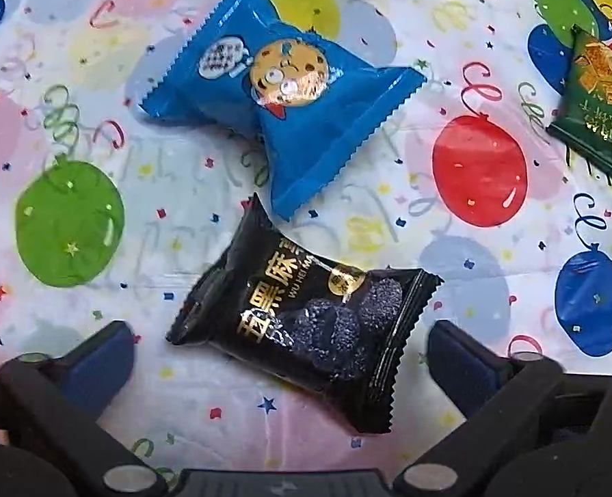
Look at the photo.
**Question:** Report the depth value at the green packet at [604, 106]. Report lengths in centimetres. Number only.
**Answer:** 20.8

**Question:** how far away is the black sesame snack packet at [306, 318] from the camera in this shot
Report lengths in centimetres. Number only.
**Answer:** 15.0

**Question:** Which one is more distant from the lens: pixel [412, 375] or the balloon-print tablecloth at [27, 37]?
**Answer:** balloon-print tablecloth at [27, 37]

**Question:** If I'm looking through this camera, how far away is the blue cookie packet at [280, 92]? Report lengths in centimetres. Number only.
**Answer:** 15.7

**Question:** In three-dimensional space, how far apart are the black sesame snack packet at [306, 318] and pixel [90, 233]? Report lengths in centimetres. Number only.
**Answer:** 8.7

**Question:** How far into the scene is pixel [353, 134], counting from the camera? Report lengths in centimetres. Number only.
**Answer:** 16.6

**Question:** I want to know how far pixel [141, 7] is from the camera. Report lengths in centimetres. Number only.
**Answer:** 21.5

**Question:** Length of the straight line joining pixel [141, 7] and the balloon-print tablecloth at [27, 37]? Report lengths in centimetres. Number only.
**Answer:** 5.8

